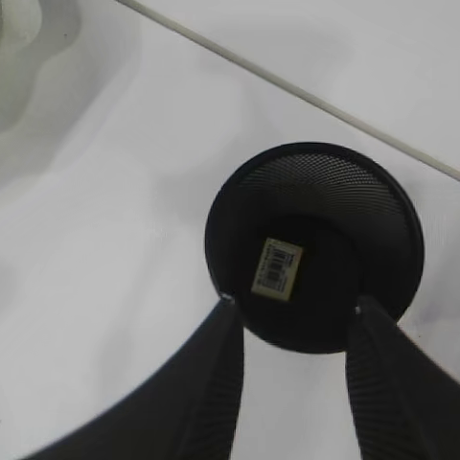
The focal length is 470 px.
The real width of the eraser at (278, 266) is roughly 2.2 cm.
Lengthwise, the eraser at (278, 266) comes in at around 3.2 cm.
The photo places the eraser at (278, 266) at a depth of 26.4 cm.
